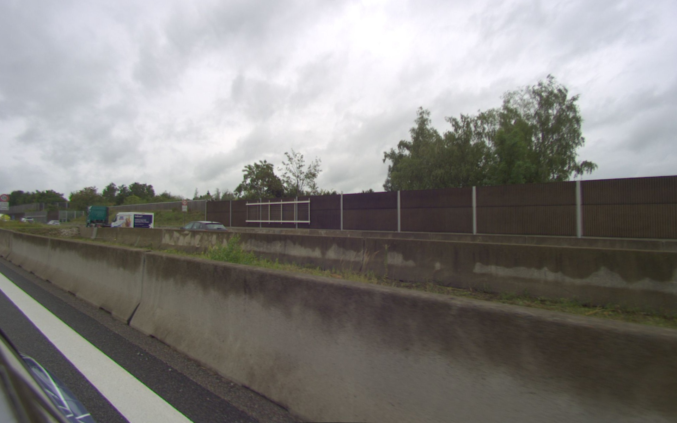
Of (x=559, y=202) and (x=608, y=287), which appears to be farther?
(x=559, y=202)

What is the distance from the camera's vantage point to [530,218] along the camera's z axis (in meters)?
22.1

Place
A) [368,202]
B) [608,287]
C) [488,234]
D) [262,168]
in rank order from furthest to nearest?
[262,168] → [368,202] → [488,234] → [608,287]

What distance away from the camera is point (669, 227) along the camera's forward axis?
18.0 meters

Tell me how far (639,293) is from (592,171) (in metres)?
36.3

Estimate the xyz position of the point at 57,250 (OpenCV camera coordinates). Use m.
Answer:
(-6.48, 0.90, 8.25)

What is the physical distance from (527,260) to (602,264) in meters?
1.13

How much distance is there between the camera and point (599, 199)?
65.3 feet

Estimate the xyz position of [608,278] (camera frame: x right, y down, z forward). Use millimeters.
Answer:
(4580, 1103, 5847)

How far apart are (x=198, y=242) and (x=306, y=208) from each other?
20.6m

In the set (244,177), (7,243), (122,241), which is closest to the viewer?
(7,243)

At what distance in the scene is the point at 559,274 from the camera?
632 cm

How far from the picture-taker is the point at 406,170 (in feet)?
145

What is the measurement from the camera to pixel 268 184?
54.2 m

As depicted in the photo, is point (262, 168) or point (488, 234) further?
point (262, 168)

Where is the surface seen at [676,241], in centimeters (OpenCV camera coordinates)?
(1617, 143, 1656)

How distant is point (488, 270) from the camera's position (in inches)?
281

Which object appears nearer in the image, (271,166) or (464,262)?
(464,262)

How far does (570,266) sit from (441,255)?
2379 millimetres

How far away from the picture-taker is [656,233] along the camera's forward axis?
18284 mm

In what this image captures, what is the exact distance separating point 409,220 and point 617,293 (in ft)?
71.9

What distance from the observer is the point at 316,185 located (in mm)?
55658

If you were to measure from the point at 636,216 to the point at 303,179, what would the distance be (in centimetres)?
4602
